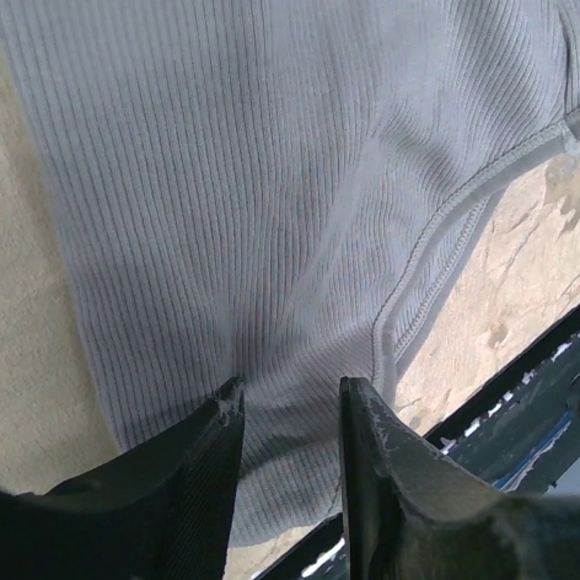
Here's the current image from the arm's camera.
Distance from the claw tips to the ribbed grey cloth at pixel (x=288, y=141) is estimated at 0.066 m.
